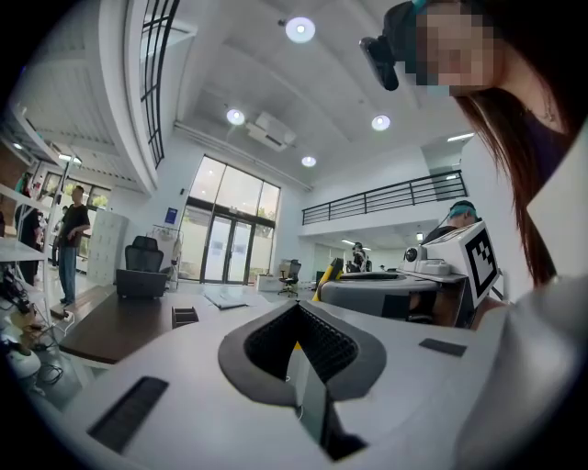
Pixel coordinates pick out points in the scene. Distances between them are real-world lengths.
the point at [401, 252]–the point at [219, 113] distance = 31.9 feet
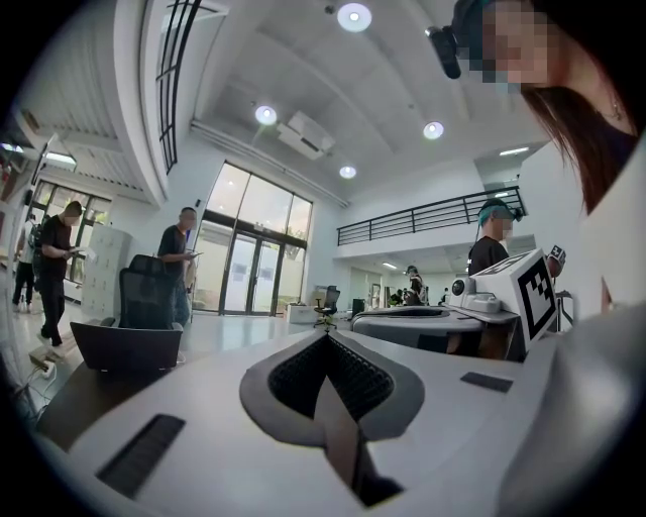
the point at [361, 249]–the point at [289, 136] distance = 13.2 feet
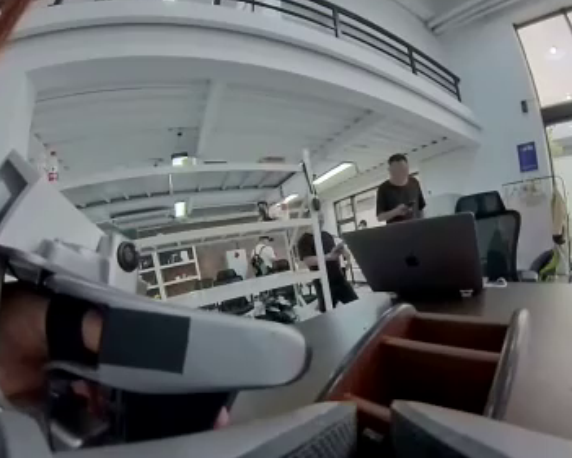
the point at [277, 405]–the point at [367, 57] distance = 8.5 feet
